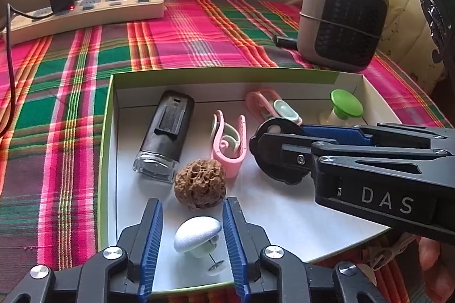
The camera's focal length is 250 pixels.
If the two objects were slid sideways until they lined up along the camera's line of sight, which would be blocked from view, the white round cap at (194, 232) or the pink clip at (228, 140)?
The pink clip.

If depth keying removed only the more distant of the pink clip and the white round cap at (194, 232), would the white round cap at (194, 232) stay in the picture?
Yes.

